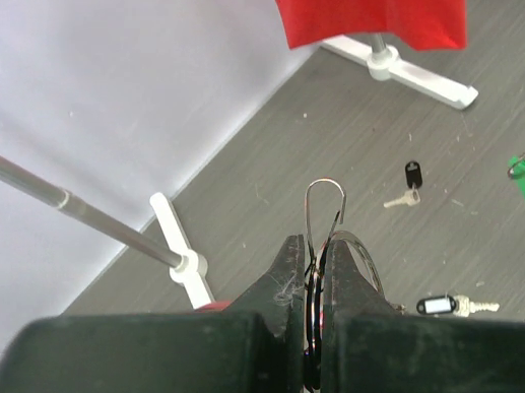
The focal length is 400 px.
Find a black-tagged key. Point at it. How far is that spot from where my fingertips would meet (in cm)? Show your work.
Where the fingertips would meet: pixel (313, 246), depth ≈ 14.9 cm
Black-tagged key: pixel (412, 169), depth ≈ 58.6 cm
Forward = object depth − fingertip depth = 58.6 − 14.9 = 43.7 cm
Right of the fingertips ≈ 14.0 cm
Down from the fingertips ≈ -6.4 cm
Distance = √(forward² + right² + down²) = √(43.7² + 14.0² + (-6.4)²) = 46.3 cm
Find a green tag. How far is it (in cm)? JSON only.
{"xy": [523, 176], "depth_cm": 12.5}
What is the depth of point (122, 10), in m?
0.580
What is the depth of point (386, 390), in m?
0.032
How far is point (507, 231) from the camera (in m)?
0.496
